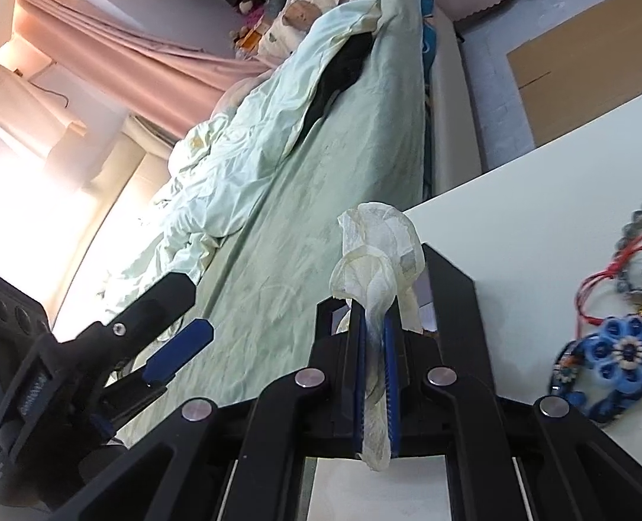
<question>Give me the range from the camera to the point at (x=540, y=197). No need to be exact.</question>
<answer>9 inches</answer>
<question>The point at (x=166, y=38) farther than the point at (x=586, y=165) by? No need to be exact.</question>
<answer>61 inches</answer>
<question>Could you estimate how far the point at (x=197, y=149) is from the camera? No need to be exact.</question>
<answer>59 inches</answer>
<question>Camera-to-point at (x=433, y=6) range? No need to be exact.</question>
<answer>44 inches</answer>
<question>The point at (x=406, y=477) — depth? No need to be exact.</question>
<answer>8 inches</answer>
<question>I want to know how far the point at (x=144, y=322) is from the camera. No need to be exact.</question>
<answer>6 inches</answer>
